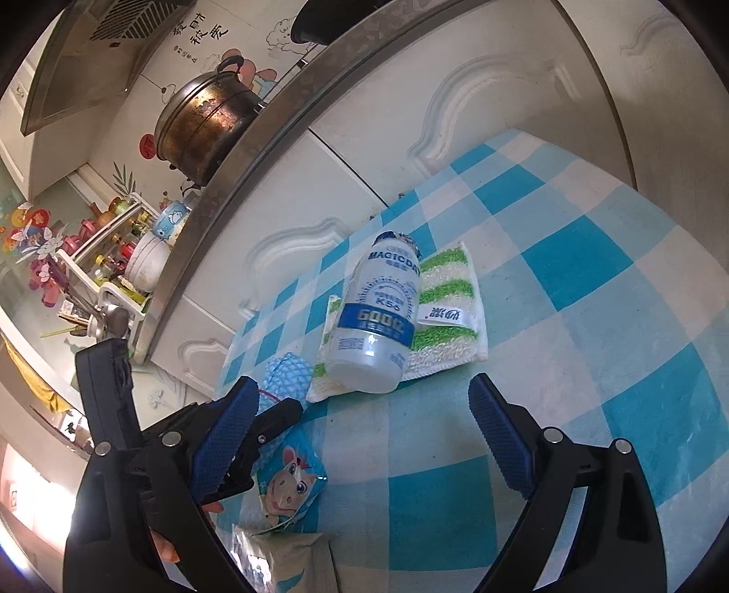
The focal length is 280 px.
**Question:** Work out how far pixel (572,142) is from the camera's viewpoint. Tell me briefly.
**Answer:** Close to 28 cm.

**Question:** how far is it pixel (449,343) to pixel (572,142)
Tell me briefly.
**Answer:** Estimated: 39 cm.

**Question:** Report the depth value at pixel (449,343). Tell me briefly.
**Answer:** About 14 cm.

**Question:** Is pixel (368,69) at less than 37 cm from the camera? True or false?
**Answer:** true

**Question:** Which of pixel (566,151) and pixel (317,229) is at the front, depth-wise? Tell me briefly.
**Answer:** Pixel (566,151) is in front.

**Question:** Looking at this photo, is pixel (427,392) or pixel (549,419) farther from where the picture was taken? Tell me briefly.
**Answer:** It's pixel (427,392).

